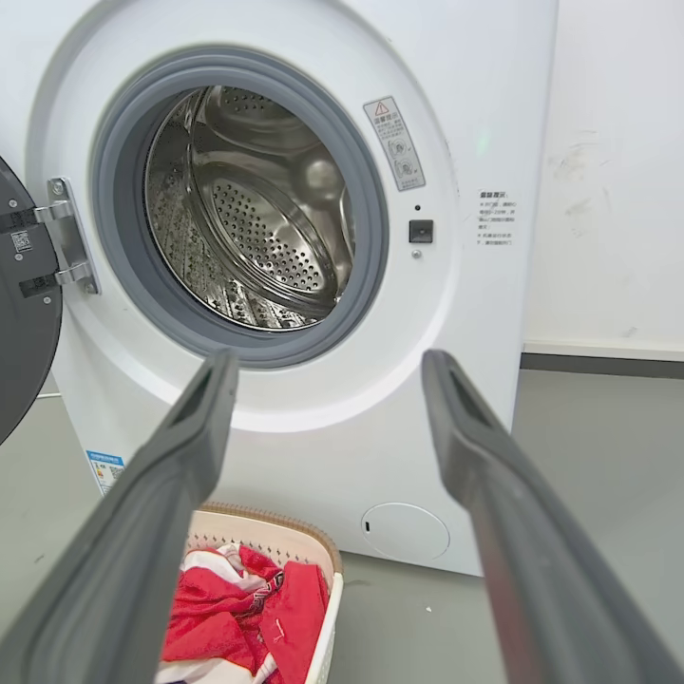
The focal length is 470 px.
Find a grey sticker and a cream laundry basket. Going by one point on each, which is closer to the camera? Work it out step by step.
Grey sticker: at (382, 110), depth ≈ 40.8 cm
Cream laundry basket: at (284, 538), depth ≈ 57.3 cm
Depths: 40.8 < 57.3
Answer: grey sticker
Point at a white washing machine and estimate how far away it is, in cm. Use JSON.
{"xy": [263, 202], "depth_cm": 88.0}
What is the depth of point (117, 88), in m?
0.472
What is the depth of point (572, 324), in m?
1.016
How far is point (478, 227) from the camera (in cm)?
40.9
